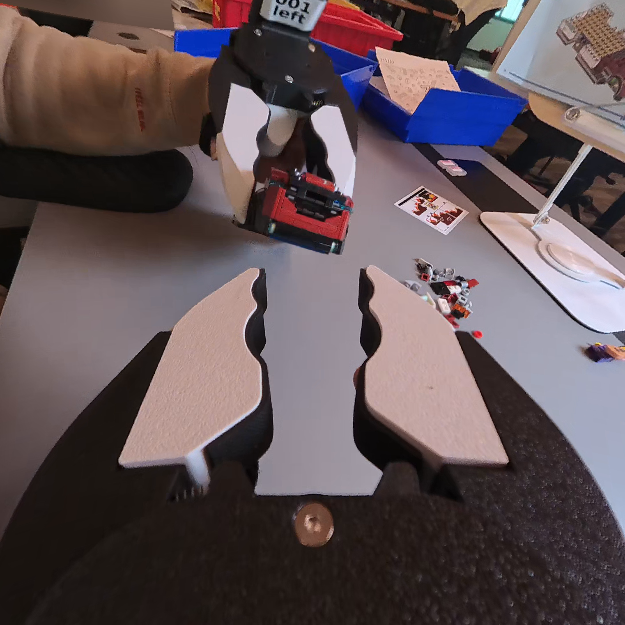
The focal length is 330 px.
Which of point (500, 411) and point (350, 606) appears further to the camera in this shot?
point (500, 411)

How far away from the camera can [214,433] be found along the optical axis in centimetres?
6.8

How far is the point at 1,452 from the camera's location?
0.599ft

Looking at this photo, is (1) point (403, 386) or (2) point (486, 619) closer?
(2) point (486, 619)

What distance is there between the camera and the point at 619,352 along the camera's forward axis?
12.59 inches

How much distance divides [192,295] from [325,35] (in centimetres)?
74.1

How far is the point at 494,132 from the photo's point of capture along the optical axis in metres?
0.692

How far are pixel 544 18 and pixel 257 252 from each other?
1.364ft

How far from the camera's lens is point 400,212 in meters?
0.444

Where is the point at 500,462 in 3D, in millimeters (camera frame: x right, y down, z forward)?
(35, 28, 63)

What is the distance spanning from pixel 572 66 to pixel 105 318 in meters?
0.520

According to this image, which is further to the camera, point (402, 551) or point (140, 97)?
point (140, 97)

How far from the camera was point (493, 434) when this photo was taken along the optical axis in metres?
0.068

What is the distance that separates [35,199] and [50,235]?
0.060 m

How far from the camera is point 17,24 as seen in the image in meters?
0.277

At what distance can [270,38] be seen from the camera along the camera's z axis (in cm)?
21.9

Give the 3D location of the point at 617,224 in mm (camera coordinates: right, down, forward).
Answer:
(2256, -659, 2393)
